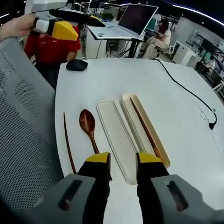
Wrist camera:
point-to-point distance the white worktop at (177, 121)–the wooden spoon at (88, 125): 291mm
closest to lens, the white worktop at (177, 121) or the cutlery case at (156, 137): The cutlery case
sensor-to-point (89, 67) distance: 397mm
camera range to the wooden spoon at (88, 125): 238mm
